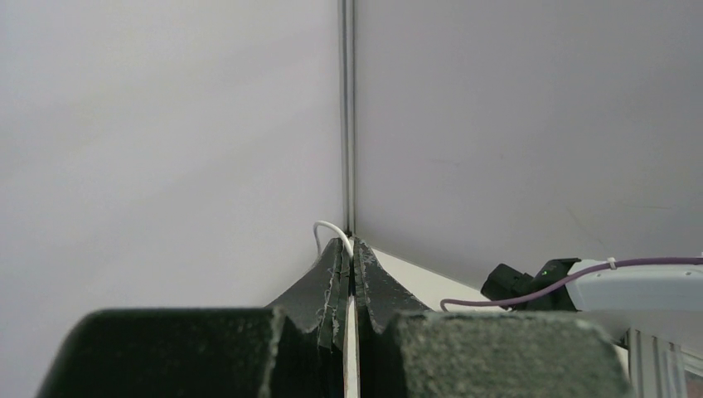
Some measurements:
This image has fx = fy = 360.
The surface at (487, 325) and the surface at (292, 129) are 723 mm apart.
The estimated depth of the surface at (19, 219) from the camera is 379 mm.
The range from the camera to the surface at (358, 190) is 1006 mm.
